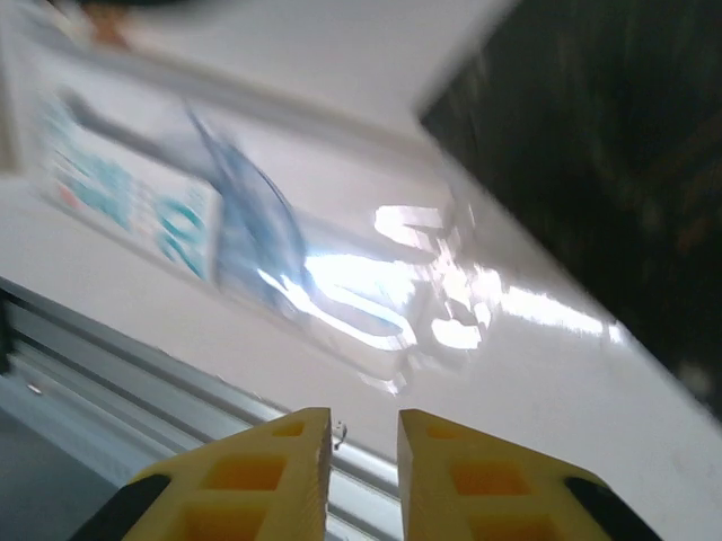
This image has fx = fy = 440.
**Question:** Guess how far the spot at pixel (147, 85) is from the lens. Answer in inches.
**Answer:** 7.1 in.

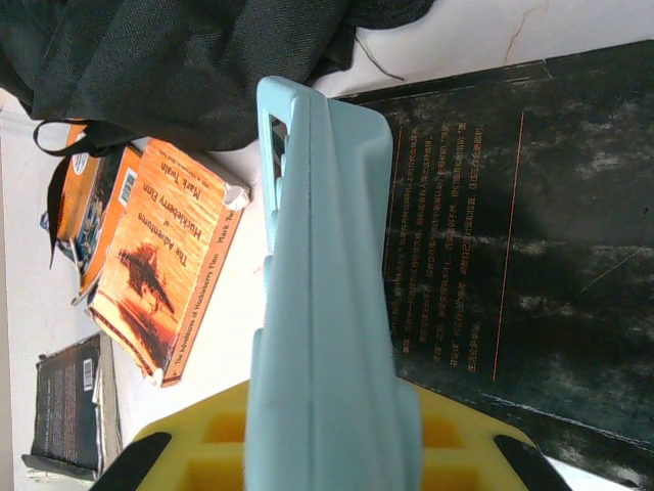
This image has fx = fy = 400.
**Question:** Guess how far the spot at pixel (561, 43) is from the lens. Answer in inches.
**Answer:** 6.2 in.

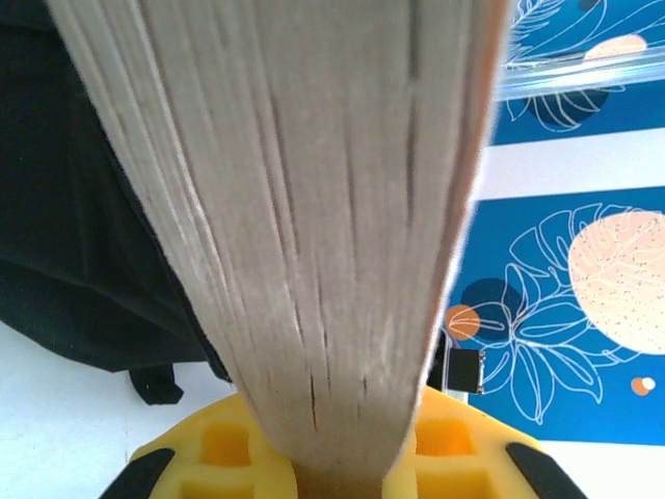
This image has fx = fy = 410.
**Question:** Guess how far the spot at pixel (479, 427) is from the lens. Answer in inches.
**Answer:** 2.7 in.

